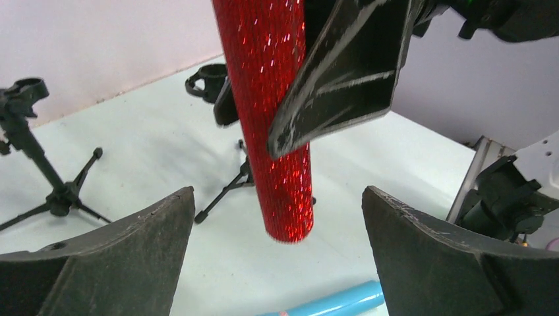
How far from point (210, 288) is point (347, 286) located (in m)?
0.188

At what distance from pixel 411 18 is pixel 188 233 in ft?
0.523

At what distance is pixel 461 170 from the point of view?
1.946ft

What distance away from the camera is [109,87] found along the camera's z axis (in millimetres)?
654

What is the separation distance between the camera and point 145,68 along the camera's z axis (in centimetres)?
70.1

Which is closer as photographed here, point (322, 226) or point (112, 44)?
point (322, 226)

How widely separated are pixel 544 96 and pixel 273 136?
0.707m

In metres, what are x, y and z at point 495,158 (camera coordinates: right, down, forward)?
(0.478, 0.001, 0.628)

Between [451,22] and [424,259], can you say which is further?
[451,22]

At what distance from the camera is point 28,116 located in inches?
12.61

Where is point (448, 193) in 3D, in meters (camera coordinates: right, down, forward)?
(0.320, 0.068, 0.541)

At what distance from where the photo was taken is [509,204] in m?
0.376

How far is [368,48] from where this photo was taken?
15.1cm

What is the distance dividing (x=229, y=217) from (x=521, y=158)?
425 mm

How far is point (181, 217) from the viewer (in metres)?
0.130

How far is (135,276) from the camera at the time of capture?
0.293 feet

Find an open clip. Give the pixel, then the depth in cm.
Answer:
[211,83], 38.7 cm

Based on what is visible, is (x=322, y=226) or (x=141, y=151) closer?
(x=322, y=226)
